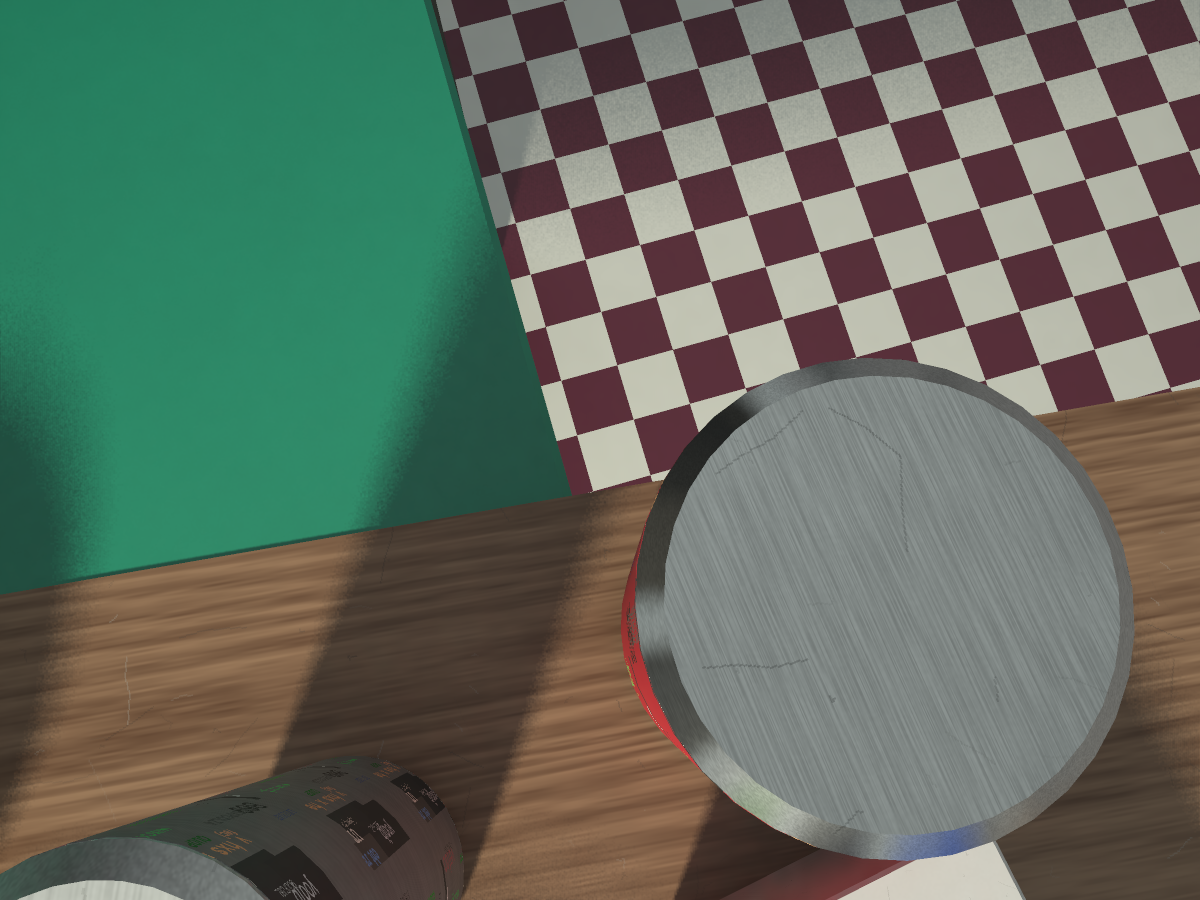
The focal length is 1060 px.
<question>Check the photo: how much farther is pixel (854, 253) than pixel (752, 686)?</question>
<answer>around 96.4 centimetres</answer>
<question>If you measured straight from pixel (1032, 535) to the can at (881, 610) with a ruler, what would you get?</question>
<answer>around 2.5 centimetres</answer>
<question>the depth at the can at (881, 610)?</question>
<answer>around 15.4 centimetres</answer>
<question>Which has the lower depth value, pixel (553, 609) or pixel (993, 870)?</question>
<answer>pixel (993, 870)</answer>
